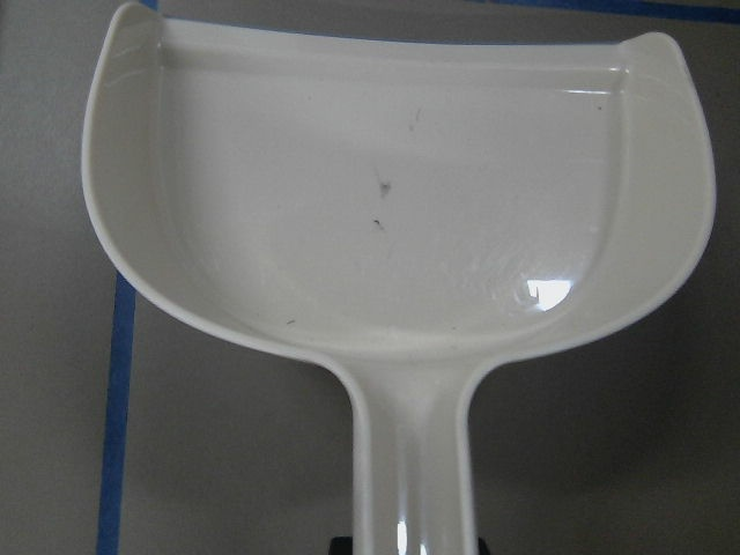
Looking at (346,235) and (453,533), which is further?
(346,235)

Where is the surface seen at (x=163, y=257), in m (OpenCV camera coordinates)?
(-0.084, -0.009, 0.218)

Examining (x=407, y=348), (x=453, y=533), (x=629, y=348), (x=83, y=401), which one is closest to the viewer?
(x=453, y=533)

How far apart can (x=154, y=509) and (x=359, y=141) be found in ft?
0.648

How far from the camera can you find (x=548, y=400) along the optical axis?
0.906 ft

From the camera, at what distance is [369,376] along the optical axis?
0.524 feet

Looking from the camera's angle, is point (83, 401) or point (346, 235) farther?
point (83, 401)

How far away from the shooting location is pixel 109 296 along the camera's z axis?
0.870ft

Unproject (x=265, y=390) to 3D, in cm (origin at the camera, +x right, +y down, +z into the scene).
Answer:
(-5.2, 5.4, 26.5)

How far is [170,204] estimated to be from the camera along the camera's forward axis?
23.5cm

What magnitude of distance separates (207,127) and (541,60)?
161 millimetres

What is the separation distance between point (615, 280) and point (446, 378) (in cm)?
10.3

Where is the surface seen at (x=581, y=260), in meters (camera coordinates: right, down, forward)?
(0.093, -0.009, 0.237)

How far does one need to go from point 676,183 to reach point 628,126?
0.043m

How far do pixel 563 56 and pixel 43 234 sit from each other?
0.269 meters

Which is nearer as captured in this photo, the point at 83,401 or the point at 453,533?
the point at 453,533

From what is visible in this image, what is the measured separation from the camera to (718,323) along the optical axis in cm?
29.0

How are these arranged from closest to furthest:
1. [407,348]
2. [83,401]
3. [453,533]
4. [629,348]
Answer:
[453,533] < [407,348] < [83,401] < [629,348]

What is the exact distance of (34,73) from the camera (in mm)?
277

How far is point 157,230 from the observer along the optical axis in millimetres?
224

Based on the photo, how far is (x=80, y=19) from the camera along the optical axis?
283 millimetres

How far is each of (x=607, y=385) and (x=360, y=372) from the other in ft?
0.580

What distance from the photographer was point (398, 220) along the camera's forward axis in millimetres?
238
